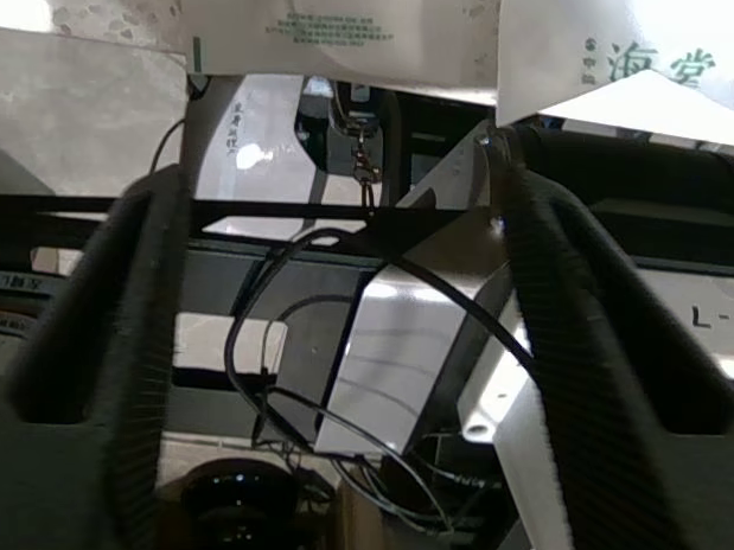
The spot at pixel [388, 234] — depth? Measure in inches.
I'd estimate 13.5 in.
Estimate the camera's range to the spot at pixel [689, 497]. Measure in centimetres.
Roughly 8.4 cm.
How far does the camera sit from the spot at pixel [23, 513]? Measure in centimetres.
Its depth is about 7.1 cm.
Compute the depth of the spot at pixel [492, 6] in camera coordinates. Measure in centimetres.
About 19.0 cm.
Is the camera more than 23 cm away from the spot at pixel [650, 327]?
no
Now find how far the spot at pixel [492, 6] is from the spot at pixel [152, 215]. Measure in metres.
About 0.111 m apart.
